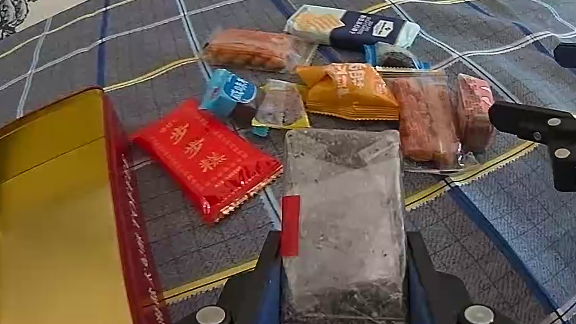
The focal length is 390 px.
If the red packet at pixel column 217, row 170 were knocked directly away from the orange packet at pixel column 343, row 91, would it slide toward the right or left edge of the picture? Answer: left
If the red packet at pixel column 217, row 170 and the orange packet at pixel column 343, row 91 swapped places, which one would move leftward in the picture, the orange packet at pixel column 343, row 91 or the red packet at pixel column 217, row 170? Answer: the orange packet
